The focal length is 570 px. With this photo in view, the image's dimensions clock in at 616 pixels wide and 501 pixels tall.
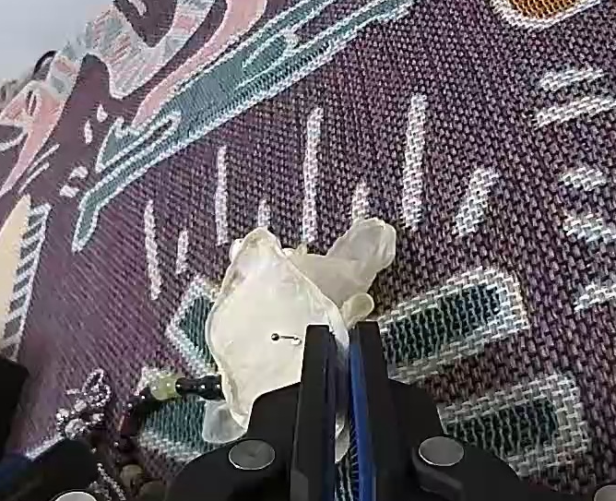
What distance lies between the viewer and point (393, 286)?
0.163 metres

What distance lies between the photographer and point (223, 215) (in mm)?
228

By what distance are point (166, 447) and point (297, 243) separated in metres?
0.086

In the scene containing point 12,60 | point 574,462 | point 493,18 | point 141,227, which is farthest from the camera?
point 12,60

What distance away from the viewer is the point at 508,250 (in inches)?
5.71

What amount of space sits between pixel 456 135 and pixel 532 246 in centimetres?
5.0

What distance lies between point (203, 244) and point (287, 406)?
0.448ft

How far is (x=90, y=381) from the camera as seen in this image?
0.232 metres

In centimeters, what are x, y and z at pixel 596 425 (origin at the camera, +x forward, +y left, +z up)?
(11.1, -6.3, -4.0)

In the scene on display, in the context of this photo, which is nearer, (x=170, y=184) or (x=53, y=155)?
(x=170, y=184)

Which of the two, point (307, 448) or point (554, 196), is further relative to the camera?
point (554, 196)

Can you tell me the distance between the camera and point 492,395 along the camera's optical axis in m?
0.130

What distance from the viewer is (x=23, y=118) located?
45.3cm

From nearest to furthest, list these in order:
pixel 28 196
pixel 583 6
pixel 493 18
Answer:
pixel 583 6 → pixel 493 18 → pixel 28 196

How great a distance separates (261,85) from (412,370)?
0.526ft

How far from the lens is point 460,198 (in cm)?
16.2

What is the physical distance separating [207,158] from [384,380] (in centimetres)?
17.8

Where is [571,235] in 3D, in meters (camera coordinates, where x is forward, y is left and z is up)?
(0.135, -0.067, 0.003)

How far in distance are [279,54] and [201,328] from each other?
13.6cm

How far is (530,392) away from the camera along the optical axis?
12.4 centimetres

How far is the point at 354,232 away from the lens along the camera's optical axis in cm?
16.9

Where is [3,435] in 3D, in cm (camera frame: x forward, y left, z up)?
(25.6, 15.8, -9.9)

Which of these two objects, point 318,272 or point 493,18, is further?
point 493,18
